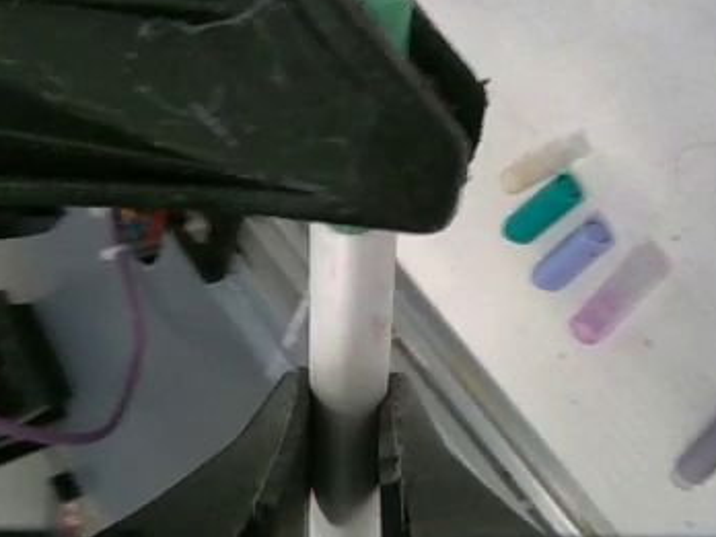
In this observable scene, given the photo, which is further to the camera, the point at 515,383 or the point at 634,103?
the point at 515,383

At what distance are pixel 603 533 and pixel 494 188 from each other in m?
0.14

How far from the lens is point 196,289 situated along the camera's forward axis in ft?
1.69

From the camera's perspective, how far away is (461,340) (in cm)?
33.9

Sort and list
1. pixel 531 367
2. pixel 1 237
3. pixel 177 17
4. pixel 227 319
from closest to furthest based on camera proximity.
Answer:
pixel 177 17 < pixel 531 367 < pixel 1 237 < pixel 227 319

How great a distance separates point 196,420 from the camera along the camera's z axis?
567 millimetres

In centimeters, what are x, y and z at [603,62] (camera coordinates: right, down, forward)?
(7.8, -6.5, 25.5)

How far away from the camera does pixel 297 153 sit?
0.320 ft

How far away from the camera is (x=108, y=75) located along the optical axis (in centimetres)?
9.7

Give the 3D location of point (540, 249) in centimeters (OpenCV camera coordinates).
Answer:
(6.7, -0.7, 29.4)

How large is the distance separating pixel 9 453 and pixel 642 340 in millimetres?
690

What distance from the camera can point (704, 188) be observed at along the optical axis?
0.24 m

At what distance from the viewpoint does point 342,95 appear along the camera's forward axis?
0.09m

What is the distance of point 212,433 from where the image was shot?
55.2 cm

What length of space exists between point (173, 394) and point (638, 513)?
1.236ft

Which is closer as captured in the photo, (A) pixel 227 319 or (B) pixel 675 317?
(B) pixel 675 317

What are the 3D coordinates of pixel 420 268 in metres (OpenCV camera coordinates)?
(0.027, 0.000, 0.347)

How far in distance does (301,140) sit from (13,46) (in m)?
0.04

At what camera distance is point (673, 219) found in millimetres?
250

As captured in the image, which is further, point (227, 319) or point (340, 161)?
point (227, 319)

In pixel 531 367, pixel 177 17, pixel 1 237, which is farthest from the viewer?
pixel 1 237

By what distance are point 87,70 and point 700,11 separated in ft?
0.62

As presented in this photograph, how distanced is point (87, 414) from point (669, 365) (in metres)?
0.60
